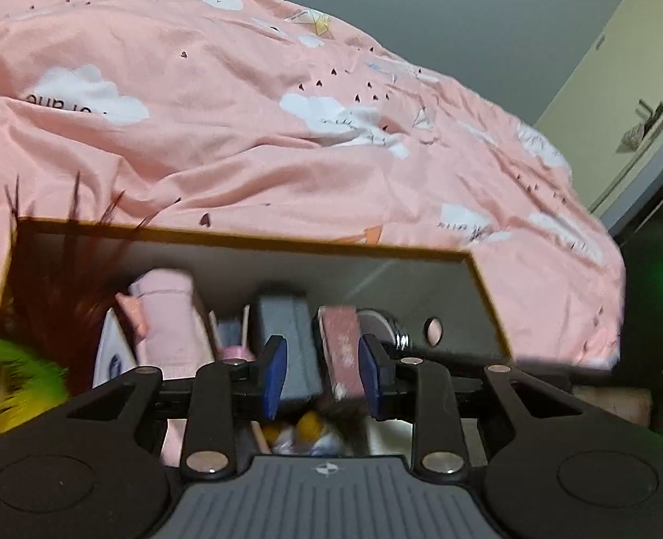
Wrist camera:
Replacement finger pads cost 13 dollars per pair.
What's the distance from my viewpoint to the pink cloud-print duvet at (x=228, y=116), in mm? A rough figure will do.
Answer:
The camera is 434 mm from the pink cloud-print duvet at (x=228, y=116).
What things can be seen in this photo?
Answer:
There is an open box holding a dark grey case, a small pinkish box, a rolled pink item and feathers, with patterned pink bedding, a wall and a door behind it.
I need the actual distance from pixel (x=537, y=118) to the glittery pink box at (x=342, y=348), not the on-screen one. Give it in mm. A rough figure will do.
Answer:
Roughly 2777 mm.
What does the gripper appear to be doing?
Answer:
It seems to be reaching into an open box to pick up or put down a small item.
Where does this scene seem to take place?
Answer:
in a bedroom, by a bed
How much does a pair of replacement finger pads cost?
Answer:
A pair of replacement finger pads costs 13 dollars.
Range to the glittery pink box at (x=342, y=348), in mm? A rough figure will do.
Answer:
I'd estimate 235 mm.
